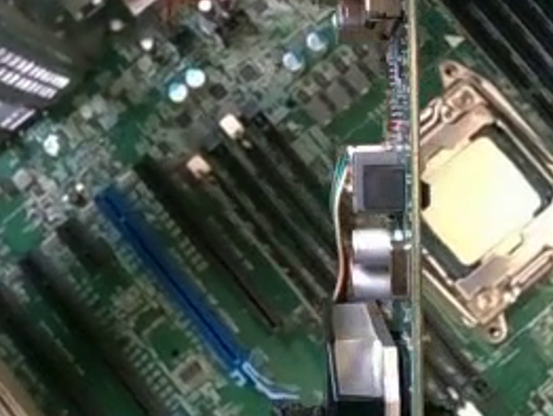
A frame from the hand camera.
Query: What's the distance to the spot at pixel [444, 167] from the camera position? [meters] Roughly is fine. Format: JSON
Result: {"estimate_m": 0.34}
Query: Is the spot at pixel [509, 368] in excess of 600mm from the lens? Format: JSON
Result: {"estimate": false}
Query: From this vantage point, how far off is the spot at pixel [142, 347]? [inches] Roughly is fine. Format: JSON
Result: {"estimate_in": 14}
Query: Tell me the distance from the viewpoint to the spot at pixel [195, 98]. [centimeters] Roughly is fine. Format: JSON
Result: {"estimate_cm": 35}
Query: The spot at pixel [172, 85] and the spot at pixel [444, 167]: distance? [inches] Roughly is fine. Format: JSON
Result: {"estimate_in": 5}
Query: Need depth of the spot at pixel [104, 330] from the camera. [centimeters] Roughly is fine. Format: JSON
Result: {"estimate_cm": 35}
